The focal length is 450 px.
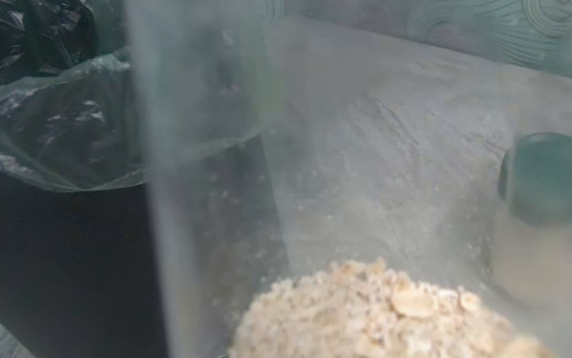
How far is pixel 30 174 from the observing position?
0.224m

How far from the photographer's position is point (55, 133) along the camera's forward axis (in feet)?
0.703

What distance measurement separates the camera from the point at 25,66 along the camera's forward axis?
371mm

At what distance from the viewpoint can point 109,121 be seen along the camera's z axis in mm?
219

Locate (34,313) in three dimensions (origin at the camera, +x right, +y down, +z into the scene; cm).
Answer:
(-13.7, 7.0, 31.2)

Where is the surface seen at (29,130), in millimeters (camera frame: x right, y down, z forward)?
(-98, -20, 210)

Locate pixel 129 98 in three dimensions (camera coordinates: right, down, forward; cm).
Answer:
(-6.6, -3.4, 22.0)

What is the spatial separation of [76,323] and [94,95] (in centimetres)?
15.3

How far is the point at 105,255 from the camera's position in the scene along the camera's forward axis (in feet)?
0.886

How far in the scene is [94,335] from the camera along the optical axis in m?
0.320

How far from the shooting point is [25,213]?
0.244 metres

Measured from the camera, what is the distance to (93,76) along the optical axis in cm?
21.2

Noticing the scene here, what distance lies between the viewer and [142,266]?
284mm
